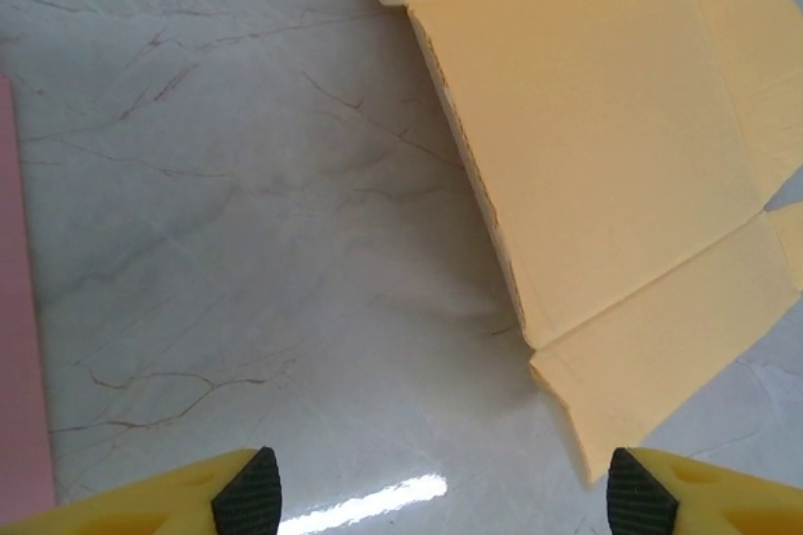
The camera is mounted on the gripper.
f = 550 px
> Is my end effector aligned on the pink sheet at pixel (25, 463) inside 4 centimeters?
no
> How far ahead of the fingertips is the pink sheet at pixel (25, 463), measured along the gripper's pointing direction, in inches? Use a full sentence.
The fingertips would draw even with the pink sheet at pixel (25, 463) after a forward move of 0.5 inches.
